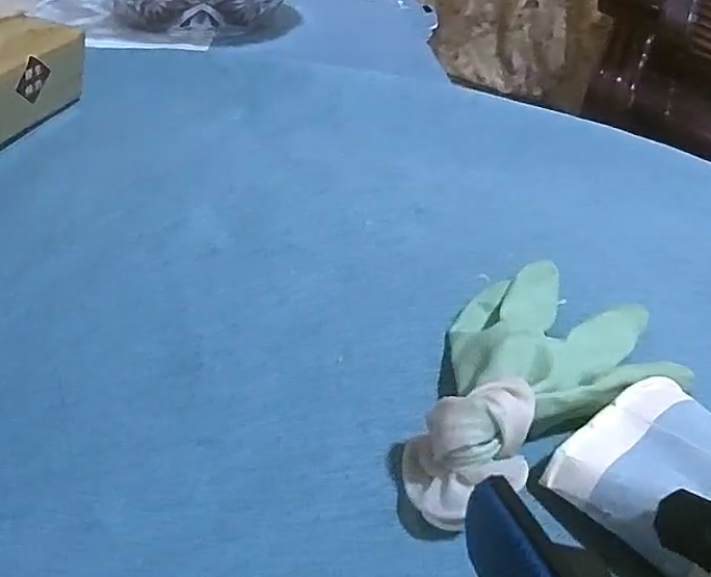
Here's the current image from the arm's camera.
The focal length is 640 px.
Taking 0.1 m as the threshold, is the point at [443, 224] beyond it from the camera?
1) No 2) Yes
2
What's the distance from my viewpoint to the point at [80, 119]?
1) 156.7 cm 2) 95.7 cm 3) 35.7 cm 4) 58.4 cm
3
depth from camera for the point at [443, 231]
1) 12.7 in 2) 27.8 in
1
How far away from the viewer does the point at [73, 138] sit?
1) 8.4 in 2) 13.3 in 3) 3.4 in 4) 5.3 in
2
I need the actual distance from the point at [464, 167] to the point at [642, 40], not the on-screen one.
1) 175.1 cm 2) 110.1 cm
2
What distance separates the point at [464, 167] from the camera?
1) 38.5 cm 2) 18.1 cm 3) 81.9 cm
1
